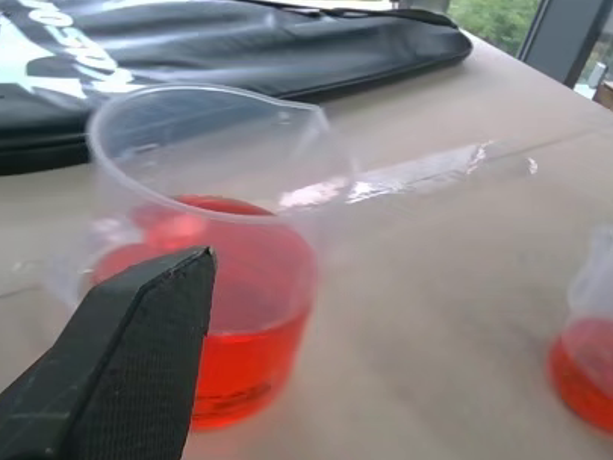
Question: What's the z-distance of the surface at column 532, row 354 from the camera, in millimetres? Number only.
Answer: 309

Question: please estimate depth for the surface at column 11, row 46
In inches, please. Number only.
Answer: 17.0

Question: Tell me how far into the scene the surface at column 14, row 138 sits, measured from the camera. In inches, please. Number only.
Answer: 13.4

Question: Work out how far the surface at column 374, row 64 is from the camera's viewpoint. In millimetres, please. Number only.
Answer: 564

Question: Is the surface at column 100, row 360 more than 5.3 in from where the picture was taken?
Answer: no

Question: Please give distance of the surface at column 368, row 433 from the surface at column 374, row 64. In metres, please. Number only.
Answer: 0.397

